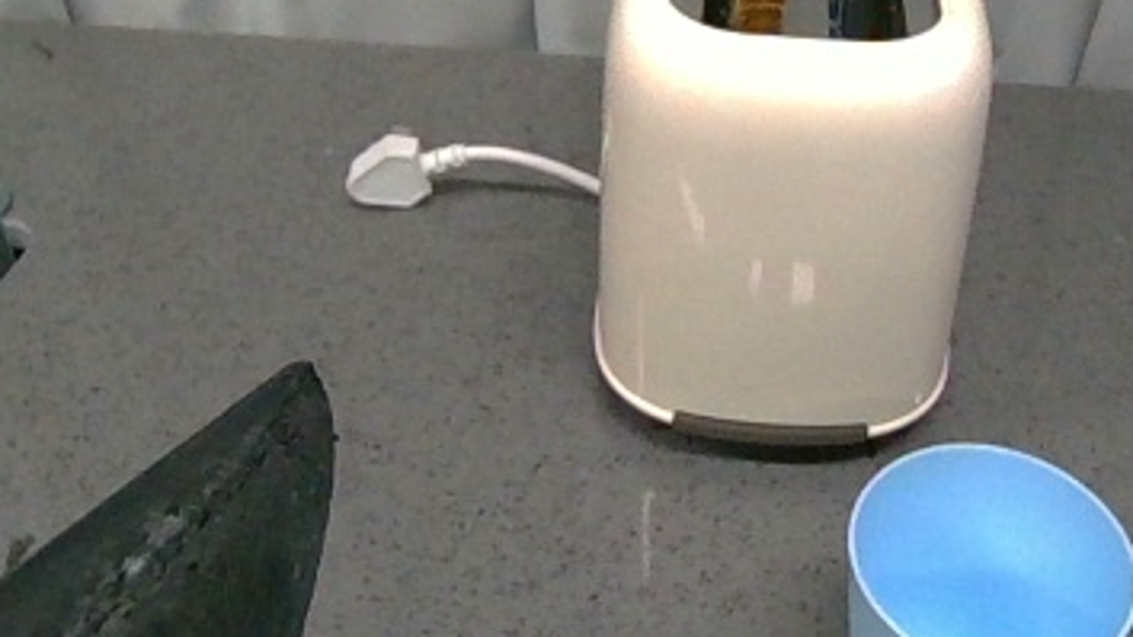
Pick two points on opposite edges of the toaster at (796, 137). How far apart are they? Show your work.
Physical size ≈ 12.6 cm
Endpoints: (604, 126), (981, 148)
Size in pixels = √((981 - 604)² + (148 - 126)²) = 378 px
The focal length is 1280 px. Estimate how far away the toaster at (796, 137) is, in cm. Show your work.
Depth = focal length × physical size / size in pixels = 1280 × 12.6 / 378 = 42.7 cm
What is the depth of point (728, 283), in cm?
43.4
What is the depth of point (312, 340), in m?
0.52
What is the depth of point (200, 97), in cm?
67.8
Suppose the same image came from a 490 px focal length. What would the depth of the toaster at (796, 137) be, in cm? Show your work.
Depth = focal length × physical size / size in pixels = 490 × 12.6 / 378 = 16.3 cm
